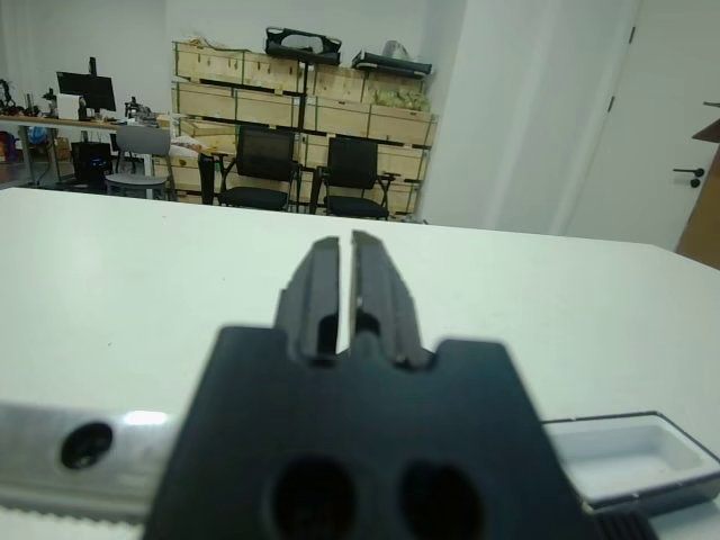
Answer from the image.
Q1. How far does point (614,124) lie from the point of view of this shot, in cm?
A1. 232cm

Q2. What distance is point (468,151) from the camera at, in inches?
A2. 107in

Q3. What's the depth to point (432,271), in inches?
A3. 18in

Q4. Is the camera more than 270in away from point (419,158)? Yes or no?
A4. no

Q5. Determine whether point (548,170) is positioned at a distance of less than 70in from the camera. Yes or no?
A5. no

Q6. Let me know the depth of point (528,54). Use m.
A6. 2.40m

